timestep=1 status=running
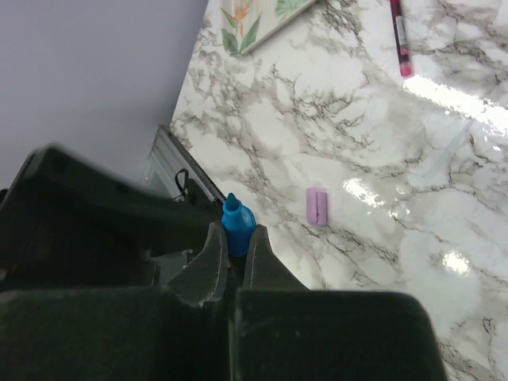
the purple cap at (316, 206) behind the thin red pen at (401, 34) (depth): 0.063 m
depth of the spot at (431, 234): 0.286 m
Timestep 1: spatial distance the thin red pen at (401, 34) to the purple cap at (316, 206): 0.196 m
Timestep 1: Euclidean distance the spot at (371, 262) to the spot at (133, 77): 0.555 m
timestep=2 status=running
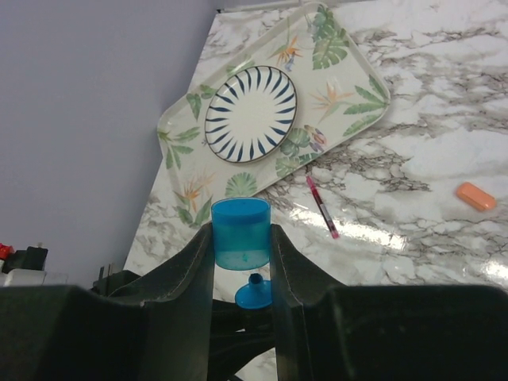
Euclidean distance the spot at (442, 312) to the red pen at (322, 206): 0.486 m
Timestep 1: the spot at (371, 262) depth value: 0.329 m
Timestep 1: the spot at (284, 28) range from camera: 0.431 m
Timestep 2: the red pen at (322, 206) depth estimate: 0.510 m
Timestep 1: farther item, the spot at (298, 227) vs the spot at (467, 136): the spot at (298, 227)
